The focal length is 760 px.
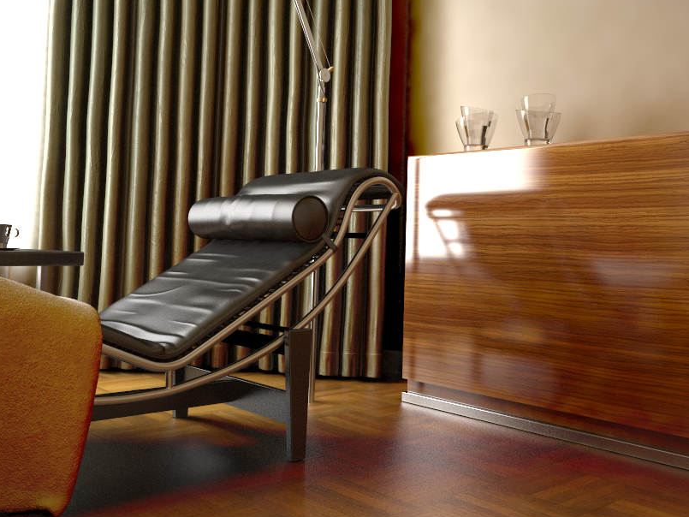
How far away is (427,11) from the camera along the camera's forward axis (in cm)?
330

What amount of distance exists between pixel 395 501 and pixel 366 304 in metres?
1.55

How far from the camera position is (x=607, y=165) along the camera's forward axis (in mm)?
2155

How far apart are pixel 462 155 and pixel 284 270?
0.88m

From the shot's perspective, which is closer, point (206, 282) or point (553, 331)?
point (206, 282)

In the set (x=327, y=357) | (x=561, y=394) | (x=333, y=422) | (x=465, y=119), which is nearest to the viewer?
(x=561, y=394)

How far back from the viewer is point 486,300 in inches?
98.1

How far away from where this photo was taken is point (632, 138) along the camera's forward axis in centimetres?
209

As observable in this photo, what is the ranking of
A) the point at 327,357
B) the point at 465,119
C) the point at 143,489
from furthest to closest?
the point at 327,357
the point at 465,119
the point at 143,489

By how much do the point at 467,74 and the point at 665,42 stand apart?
0.87 metres

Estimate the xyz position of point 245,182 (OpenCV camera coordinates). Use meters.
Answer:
(-0.43, -0.33, 3.30)

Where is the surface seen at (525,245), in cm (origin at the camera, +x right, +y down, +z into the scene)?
(57, -4, 237)

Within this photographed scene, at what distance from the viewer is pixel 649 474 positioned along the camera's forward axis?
6.42 feet

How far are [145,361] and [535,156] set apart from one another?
1325mm

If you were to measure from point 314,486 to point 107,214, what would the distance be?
1.84 m

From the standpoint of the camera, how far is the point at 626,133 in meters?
2.58

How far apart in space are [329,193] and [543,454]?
0.95m

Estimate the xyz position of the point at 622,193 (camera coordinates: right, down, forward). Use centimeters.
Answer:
(79, -18, 212)

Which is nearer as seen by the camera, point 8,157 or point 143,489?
point 143,489

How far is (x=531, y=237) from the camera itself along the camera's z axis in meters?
2.36

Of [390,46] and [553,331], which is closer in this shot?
[553,331]

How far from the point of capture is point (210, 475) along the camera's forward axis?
189cm

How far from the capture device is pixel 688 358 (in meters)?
1.98
